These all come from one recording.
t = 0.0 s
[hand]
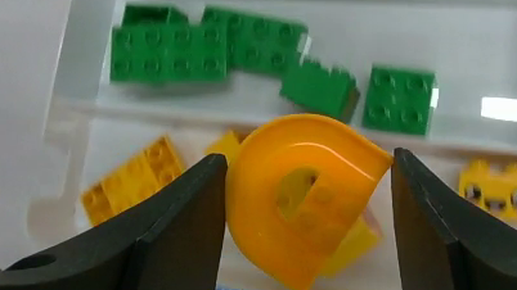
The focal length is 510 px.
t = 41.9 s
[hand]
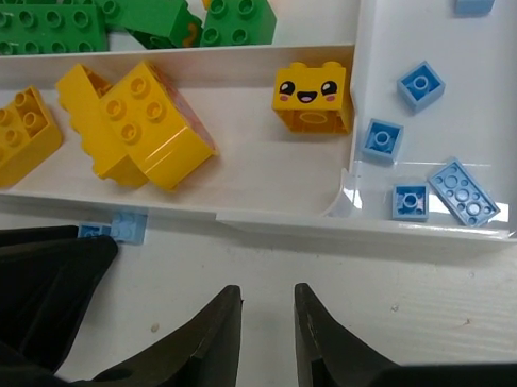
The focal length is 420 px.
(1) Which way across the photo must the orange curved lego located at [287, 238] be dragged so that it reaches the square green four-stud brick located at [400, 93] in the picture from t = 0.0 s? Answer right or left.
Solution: right
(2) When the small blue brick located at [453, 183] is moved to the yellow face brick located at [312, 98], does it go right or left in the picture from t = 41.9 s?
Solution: left
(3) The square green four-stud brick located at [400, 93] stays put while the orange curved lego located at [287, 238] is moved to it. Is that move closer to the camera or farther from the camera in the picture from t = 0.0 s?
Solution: farther
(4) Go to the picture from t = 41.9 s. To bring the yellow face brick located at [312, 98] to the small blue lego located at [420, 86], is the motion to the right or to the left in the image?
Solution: right
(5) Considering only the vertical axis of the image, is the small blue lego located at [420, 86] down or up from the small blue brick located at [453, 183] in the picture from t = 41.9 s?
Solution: up
